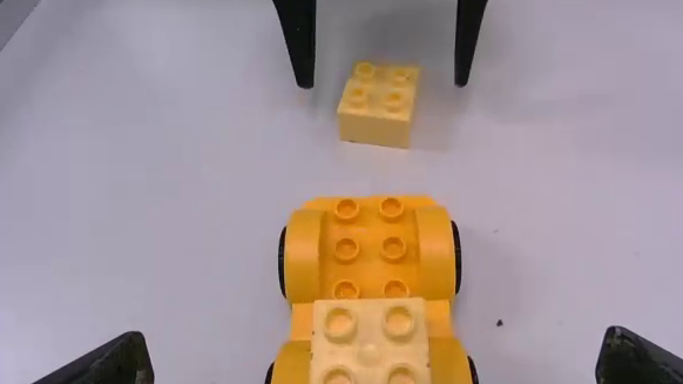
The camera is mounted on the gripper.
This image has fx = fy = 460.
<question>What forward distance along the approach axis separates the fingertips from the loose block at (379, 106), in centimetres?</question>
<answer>12.3</answer>
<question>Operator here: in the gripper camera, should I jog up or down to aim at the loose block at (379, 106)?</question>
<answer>up</answer>
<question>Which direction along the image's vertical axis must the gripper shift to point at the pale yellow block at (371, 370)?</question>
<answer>down</answer>
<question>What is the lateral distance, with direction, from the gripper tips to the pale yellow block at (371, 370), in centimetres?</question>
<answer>left by 0.1</answer>
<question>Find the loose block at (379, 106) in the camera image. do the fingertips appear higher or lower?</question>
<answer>lower</answer>
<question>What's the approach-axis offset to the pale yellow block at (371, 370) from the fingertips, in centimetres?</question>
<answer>1.5</answer>
